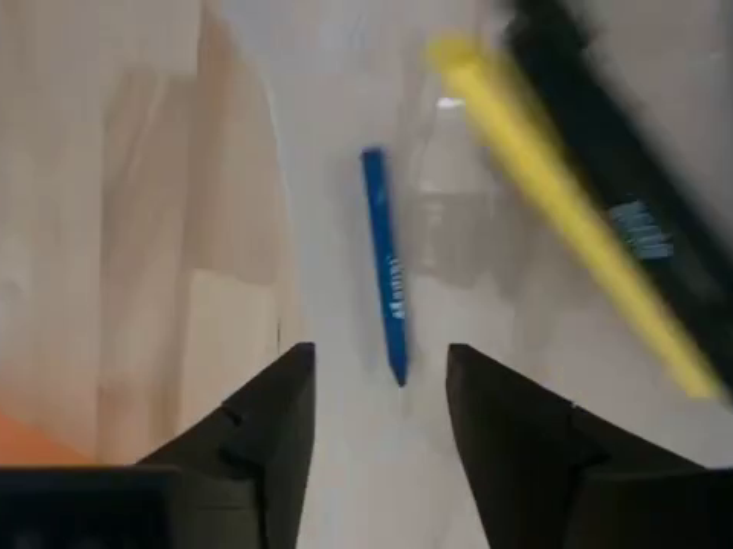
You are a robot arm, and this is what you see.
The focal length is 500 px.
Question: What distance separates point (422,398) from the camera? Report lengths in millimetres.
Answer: About 193 mm.

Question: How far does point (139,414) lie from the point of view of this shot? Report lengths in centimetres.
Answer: Approximately 23.8 cm.

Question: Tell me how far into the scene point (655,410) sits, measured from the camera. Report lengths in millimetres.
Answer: I'd say 170 mm.

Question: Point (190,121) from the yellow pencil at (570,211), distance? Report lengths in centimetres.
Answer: approx 14.7 cm

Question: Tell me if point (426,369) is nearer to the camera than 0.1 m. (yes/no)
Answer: no

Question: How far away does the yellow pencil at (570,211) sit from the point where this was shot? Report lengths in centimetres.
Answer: 15.3 cm or so.

